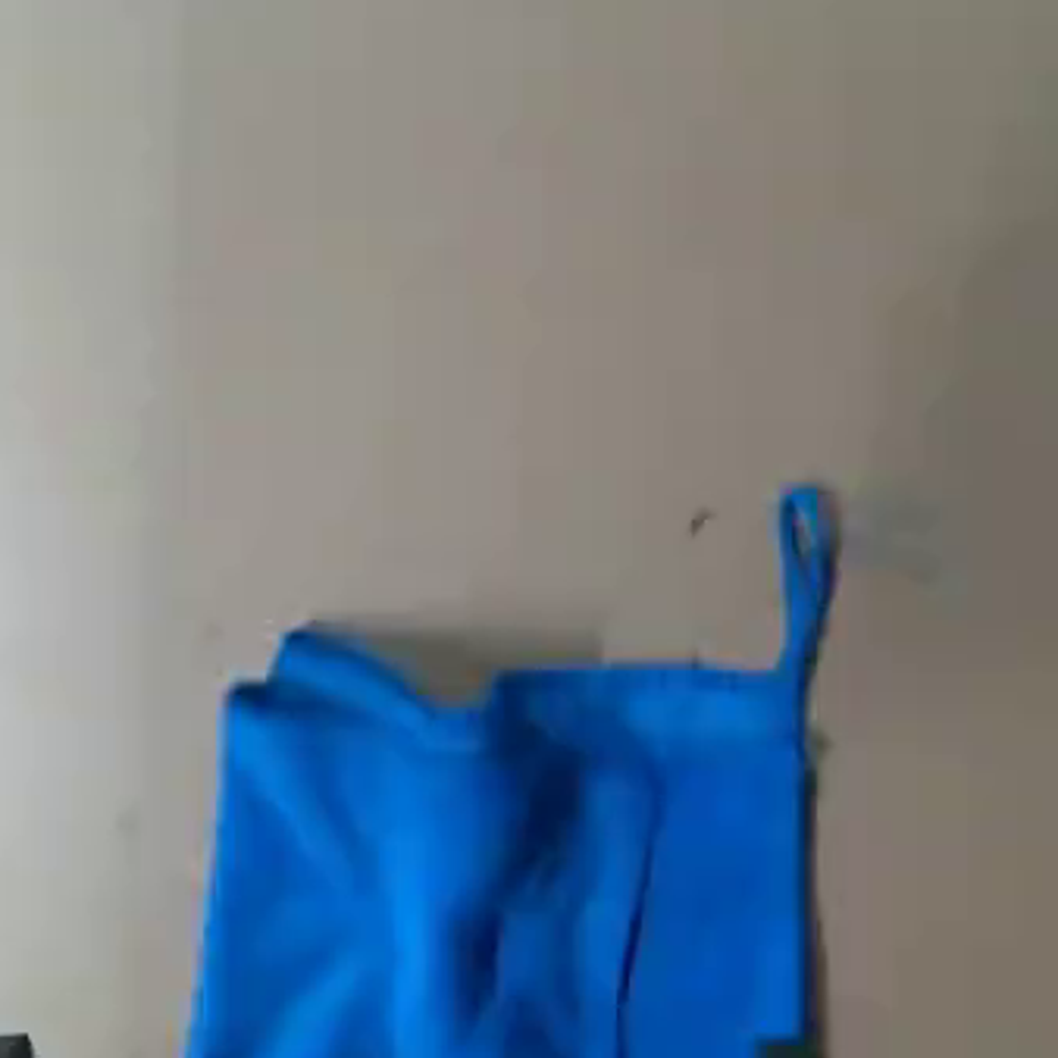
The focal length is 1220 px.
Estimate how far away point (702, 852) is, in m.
0.286
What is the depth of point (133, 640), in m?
0.298
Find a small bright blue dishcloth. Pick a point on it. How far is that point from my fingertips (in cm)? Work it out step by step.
Where the fingertips would meet: at (404, 1049), depth ~ 15.6 cm
Small bright blue dishcloth: at (505, 940), depth ~ 29.4 cm
Forward = object depth - fingertip depth = 29.4 - 15.6 = 13.8 cm
Right of the fingertips ~ 1.7 cm
Down from the fingertips ~ 2.2 cm
Total distance = sqrt(forward**2 + right**2 + down**2) = sqrt(13.8**2 + 1.7**2 + 2.2**2) = 14.1 cm
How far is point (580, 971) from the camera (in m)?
0.292
